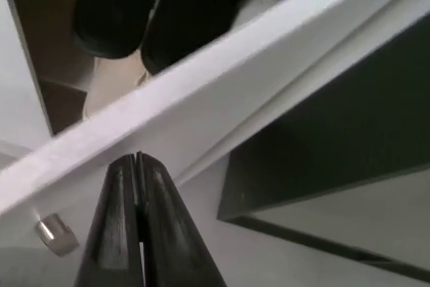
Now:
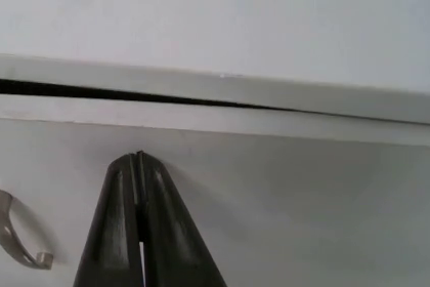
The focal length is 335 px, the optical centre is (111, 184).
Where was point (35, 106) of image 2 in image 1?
out of view
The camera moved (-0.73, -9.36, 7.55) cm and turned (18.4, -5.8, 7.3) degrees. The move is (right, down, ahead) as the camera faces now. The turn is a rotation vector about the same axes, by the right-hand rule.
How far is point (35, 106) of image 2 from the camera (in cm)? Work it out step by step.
Same point in image 1: out of view, so can't triangulate
Depth by eye ≈ 14.8 cm
